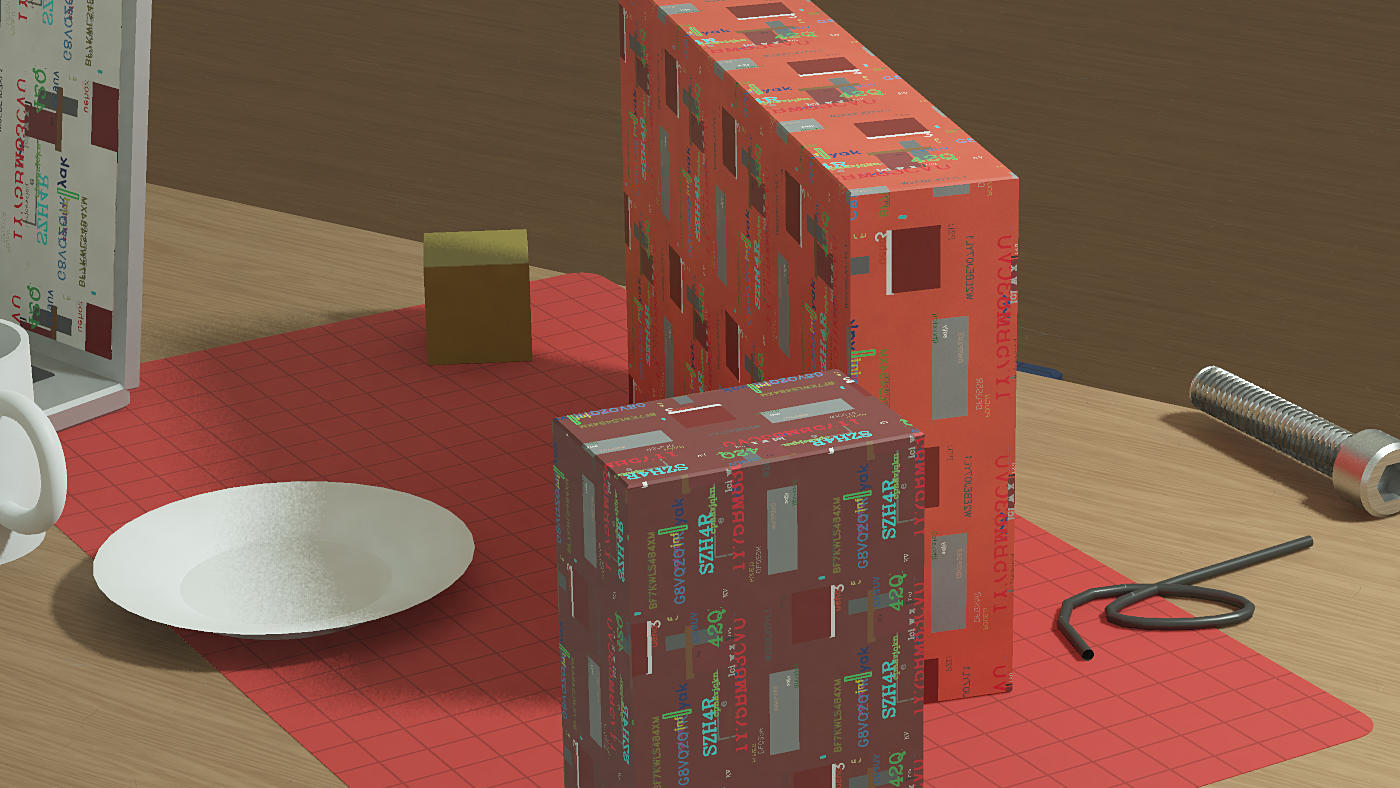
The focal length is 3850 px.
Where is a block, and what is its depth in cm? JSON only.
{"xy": [477, 297], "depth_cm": 166.9}
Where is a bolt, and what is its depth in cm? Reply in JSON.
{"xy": [1307, 439], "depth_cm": 152.9}
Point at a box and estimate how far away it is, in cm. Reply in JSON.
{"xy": [831, 267], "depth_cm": 131.0}
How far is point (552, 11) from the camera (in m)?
4.766
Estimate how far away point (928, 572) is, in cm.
133.8
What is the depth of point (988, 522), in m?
1.337
